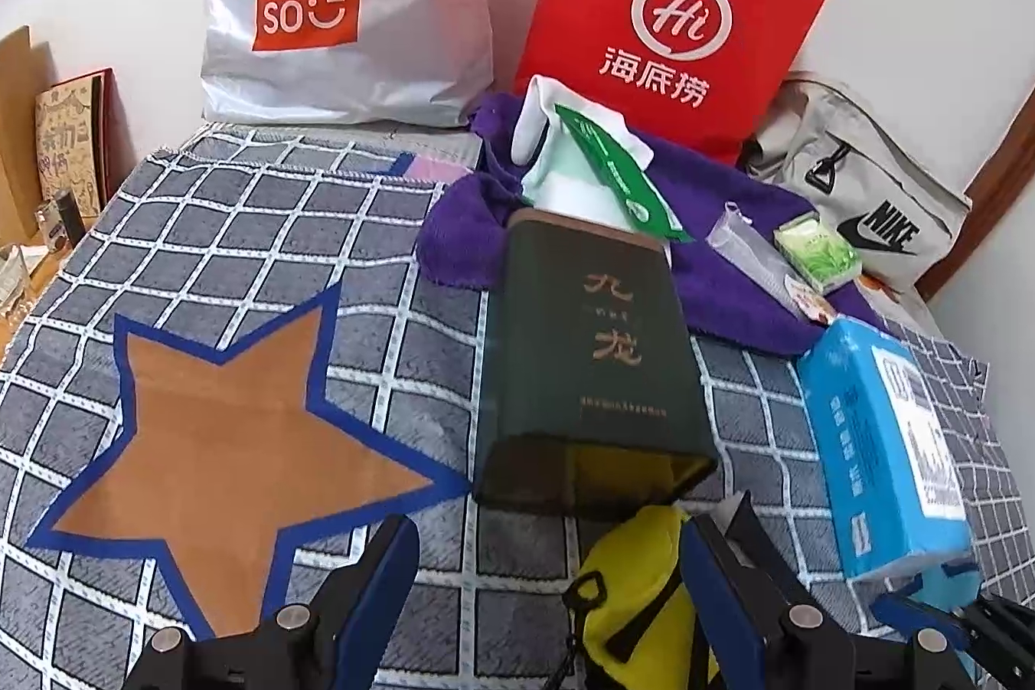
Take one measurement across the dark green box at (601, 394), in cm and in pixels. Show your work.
Actual size ≈ 12.9 cm
Endpoints: (590, 518), (617, 230)
Size in pixels = √((617 - 590)² + (518 - 230)²) = 289 px
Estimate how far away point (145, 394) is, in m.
0.154
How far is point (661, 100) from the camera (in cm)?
34.7
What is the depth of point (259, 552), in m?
0.144
